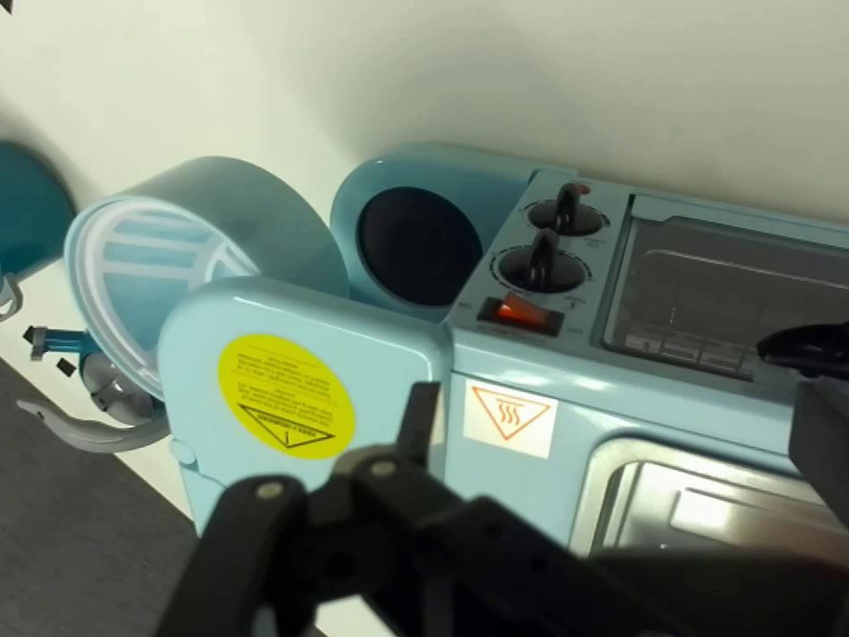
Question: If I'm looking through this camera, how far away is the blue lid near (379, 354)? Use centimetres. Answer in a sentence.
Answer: The estimated depth of the blue lid near (379, 354) from the camera is 23.6 cm.

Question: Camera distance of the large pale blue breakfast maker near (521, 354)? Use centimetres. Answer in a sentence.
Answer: In camera coordinates, the large pale blue breakfast maker near (521, 354) has a depth of 23.1 cm.

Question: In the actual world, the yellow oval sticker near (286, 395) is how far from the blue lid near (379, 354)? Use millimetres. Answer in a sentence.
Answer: The Euclidean distance from the yellow oval sticker near (286, 395) to the blue lid near (379, 354) measures 53 mm.

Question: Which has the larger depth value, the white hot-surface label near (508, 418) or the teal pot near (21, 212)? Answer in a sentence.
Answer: Comparing how far the white hot-surface label near (508, 418) and the teal pot near (21, 212) are from the camera, the farther is the teal pot.

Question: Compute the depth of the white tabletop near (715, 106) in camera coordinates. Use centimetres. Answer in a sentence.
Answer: The white tabletop near (715, 106) appears at a camera distance of 35.3 cm.

